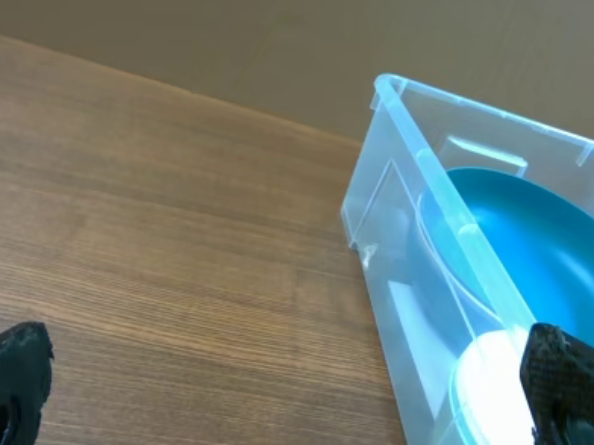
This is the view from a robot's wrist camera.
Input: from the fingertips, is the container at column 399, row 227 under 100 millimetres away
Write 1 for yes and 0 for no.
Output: 0
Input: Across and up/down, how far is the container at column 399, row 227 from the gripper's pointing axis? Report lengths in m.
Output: 0.079 metres to the right, then 0.117 metres down.
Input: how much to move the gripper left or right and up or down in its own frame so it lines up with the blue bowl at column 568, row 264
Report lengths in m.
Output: 0.249 metres to the right, then 0.192 metres down.
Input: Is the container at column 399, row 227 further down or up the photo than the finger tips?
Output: Up.
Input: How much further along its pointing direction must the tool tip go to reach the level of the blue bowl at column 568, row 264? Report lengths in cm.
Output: 28.5 centimetres.
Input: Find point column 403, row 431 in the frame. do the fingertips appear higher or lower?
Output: Higher.
